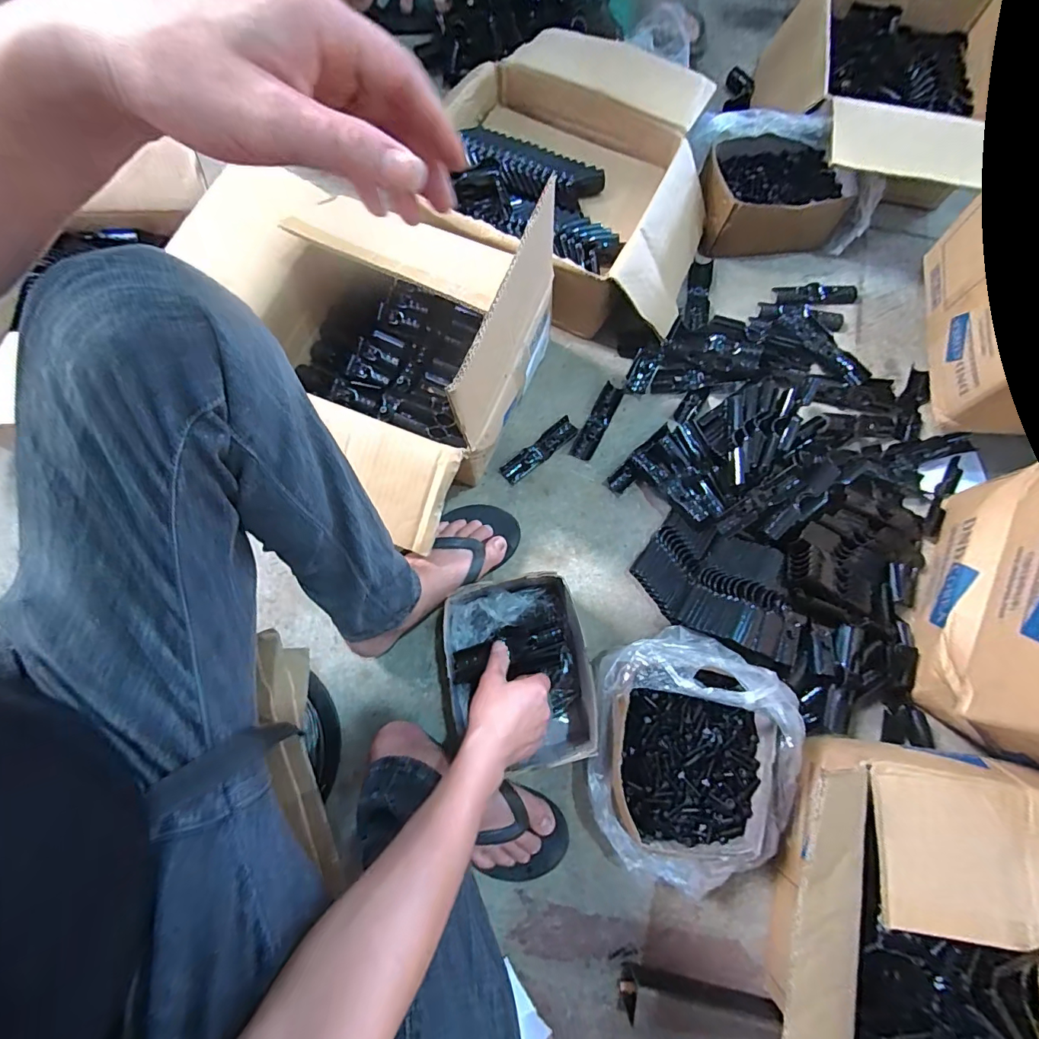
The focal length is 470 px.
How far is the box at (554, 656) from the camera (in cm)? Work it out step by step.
Opposite edges: (520, 577), (520, 771)
Actual span ~ 23.4 cm
Apparent span = 771 - 577 = 194 px
Distance from the camera = focal length * actual span / apparent span = 470 * 23.4 / 194 = 56.7 cm
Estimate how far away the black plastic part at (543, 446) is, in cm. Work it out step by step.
Opposite edges: (504, 479), (572, 424)
Actual span ~ 12.8 cm
Apparent span = sqrt((572 - 504)**2 + (479 - 424)**2) = 87 px
Distance from the camera = focal length * actual span / apparent span = 470 * 12.8 / 87 = 69.1 cm
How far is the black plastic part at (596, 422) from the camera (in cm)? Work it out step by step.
Opposite edges: (616, 385), (578, 459)
Actual span ~ 12.4 cm
Apparent span = sqrt((616 - 578)**2 + (459 - 385)**2) = 83 px
Distance from the camera = focal length * actual span / apparent span = 470 * 12.4 / 83 = 70.2 cm
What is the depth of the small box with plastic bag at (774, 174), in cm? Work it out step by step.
Opposite edges: (701, 183), (884, 183)
Actual span ~ 29.2 cm
Apparent span = 884 - 701 = 183 px
Distance from the camera = focal length * actual span / apparent span = 470 * 29.2 / 183 = 75.0 cm
